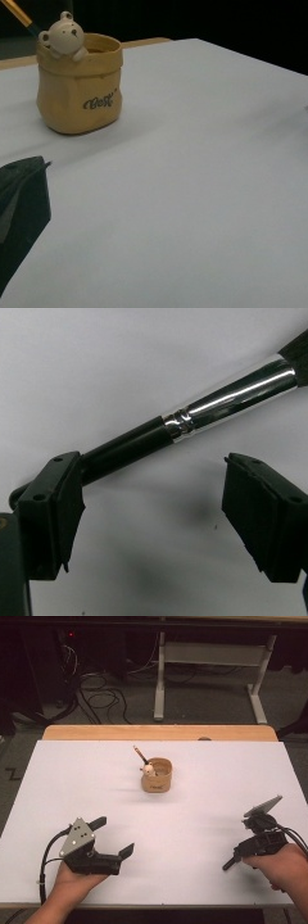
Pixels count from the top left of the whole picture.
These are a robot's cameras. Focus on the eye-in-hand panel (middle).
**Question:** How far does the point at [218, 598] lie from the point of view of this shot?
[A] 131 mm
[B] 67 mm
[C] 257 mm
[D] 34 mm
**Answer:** A

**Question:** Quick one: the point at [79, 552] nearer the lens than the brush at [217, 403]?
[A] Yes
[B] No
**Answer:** B

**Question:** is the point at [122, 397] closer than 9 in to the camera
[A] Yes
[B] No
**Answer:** A

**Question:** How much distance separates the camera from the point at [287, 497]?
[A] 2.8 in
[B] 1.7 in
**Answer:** A

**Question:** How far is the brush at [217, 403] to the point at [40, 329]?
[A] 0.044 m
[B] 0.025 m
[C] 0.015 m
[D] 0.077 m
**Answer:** D

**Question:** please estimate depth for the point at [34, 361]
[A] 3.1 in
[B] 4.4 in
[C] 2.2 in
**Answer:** B

